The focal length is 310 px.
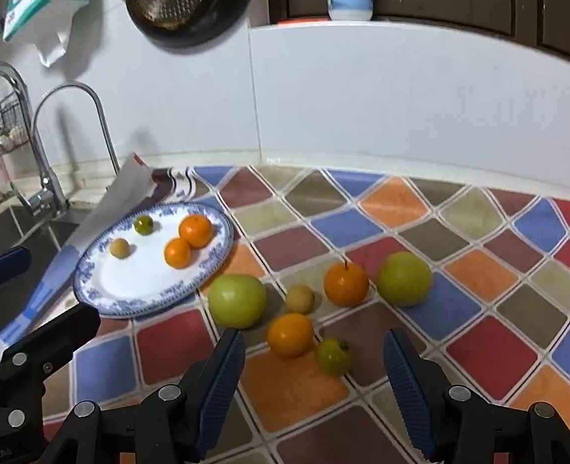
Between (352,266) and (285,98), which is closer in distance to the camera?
(352,266)

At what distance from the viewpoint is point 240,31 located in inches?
14.20

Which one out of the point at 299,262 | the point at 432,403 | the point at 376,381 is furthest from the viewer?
the point at 299,262

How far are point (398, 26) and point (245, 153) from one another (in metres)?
0.291

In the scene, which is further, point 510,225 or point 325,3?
point 325,3

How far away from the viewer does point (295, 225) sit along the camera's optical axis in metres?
0.388

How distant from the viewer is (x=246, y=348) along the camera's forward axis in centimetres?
24.4

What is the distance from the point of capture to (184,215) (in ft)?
1.399

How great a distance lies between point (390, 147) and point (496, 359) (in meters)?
0.299

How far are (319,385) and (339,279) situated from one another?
0.093 metres

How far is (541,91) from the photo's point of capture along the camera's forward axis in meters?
0.266

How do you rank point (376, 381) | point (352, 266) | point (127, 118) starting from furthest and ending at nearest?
point (127, 118) > point (352, 266) > point (376, 381)

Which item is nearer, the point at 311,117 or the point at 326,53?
the point at 326,53

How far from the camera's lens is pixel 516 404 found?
0.520ft

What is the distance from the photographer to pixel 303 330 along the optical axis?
22.6 centimetres

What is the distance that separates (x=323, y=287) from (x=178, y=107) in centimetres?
37.9

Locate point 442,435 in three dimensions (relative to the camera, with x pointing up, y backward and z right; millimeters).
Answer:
(-51, -58, 39)

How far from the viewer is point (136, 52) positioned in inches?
16.40

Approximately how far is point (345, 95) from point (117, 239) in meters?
0.351

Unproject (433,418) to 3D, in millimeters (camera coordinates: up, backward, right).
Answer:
(-49, -63, 38)

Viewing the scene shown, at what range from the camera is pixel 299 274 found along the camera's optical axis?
0.314m

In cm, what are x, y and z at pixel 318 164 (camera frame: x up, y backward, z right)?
(9.7, -43.1, 4.7)

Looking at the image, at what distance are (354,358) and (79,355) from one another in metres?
0.265
